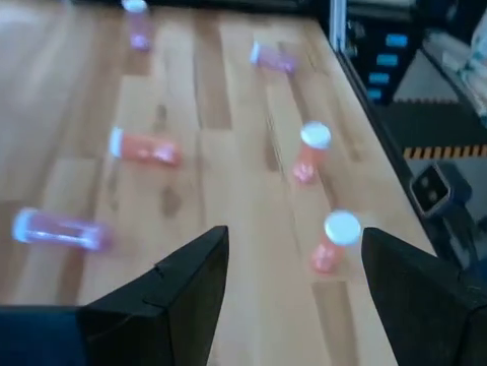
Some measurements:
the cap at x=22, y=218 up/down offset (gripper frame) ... Down by 54 mm
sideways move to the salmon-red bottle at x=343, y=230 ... Right by 43 mm
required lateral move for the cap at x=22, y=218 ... Left
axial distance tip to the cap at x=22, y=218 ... 131 mm
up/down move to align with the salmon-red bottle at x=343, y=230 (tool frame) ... Down by 61 mm
